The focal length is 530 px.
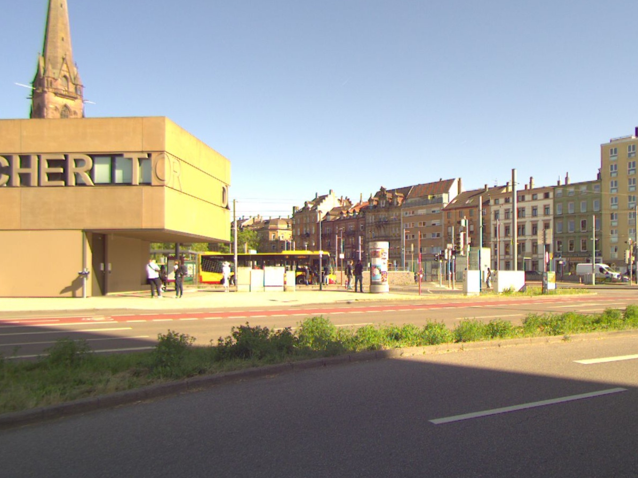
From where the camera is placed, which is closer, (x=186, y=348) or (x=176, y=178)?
(x=186, y=348)

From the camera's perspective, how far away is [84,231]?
2373 cm

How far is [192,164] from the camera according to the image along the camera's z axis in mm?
26633

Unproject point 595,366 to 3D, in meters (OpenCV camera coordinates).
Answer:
(3.95, 1.76, 7.14)

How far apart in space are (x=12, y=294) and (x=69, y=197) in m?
4.46

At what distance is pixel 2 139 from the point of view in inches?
956

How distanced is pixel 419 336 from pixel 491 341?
1382mm

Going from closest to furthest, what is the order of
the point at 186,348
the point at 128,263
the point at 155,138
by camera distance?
the point at 186,348
the point at 155,138
the point at 128,263

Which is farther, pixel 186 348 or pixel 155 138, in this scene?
pixel 155 138

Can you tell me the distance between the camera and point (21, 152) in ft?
79.6

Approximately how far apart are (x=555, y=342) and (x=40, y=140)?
22783 mm

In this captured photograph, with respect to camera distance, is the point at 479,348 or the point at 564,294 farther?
the point at 564,294

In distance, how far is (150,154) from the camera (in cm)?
2332

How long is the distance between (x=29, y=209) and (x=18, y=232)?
1.08 m

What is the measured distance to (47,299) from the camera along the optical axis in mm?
20218

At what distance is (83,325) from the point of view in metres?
12.6

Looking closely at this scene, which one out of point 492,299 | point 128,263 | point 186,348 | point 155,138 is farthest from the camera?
point 128,263

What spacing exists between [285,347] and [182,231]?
18.8m

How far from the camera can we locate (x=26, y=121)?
24130mm

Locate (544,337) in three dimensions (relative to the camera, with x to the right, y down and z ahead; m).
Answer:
(4.34, 1.82, 9.72)

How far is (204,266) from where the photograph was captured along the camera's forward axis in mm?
47509

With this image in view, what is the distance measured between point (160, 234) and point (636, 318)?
23007 mm

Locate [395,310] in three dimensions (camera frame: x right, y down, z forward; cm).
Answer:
(246, 221, 1652)
